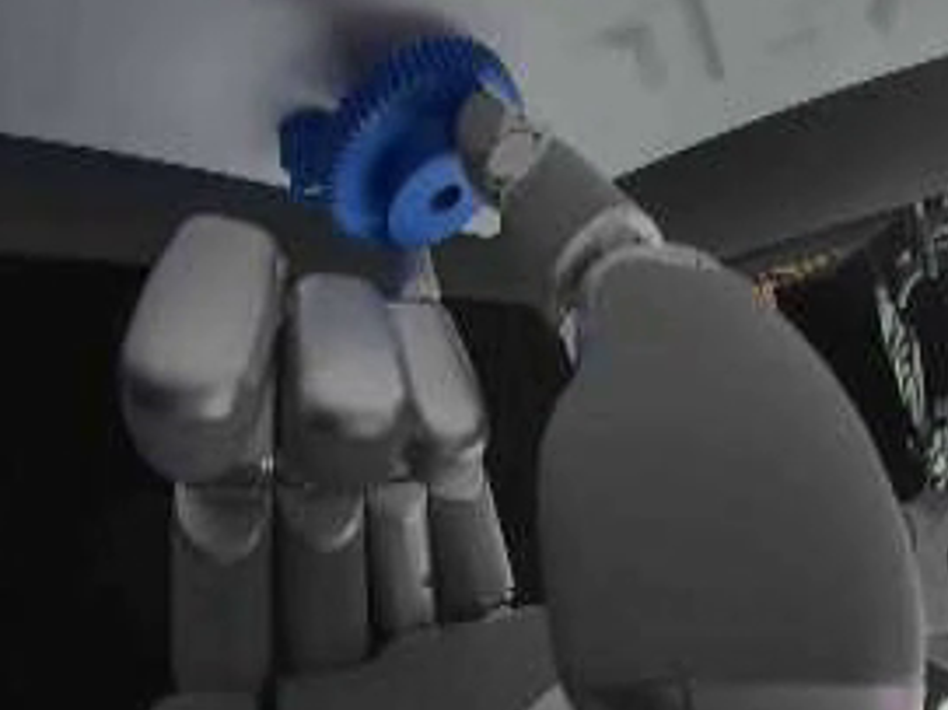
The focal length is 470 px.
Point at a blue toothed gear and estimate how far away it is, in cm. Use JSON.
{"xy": [386, 166], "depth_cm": 12.7}
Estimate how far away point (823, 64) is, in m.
0.156
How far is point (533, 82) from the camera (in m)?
0.152
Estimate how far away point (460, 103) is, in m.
0.123
